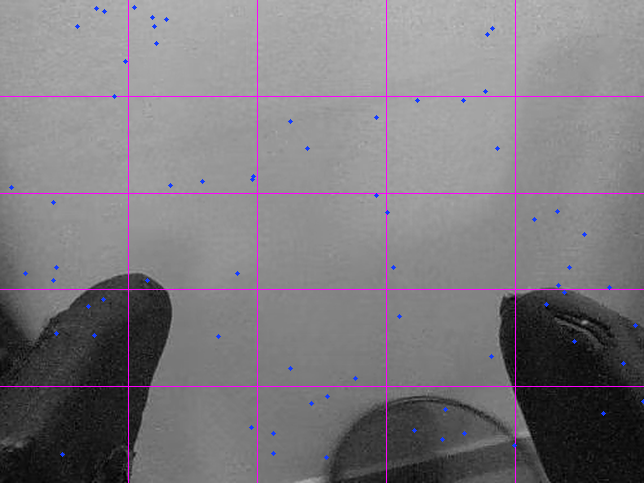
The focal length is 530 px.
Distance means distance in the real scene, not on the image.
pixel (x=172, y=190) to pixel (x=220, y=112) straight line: 3 in.
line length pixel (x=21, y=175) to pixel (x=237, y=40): 8 in.
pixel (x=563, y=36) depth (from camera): 18 in.
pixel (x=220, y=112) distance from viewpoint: 17 in.
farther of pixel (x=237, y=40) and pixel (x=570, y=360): Pixel (x=237, y=40).
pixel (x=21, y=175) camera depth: 17 in.
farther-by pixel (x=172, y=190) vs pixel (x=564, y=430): 15 in.
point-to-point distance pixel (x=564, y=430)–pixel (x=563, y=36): 18 in.
